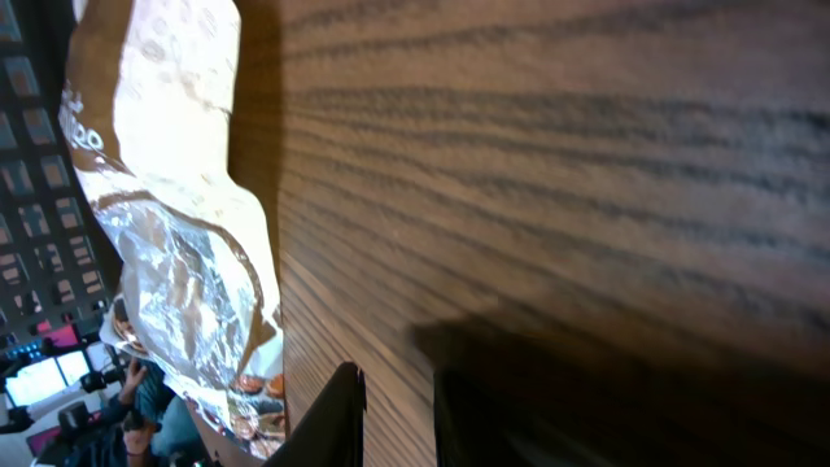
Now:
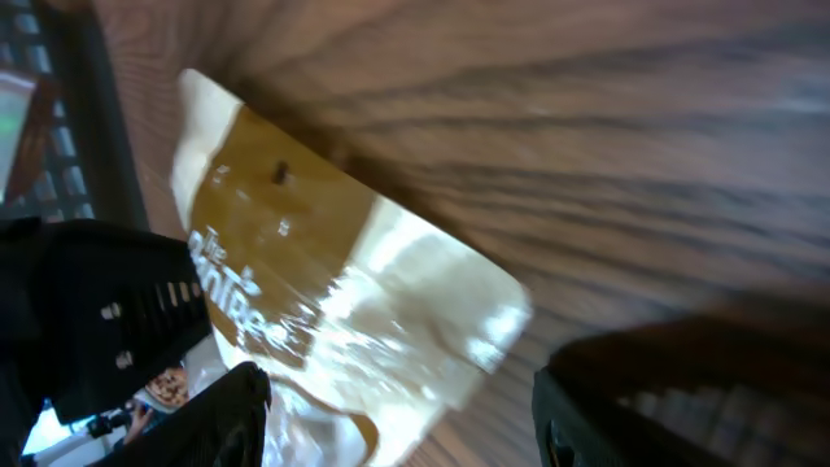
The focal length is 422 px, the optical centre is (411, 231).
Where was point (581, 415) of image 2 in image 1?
on the gripper
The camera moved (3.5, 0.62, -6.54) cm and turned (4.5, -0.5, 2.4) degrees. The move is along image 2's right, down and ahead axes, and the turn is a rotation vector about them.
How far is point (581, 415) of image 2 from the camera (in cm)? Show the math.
Same point in image 1: it moves with the camera, so can't triangulate
Depth ~ 7.2 cm
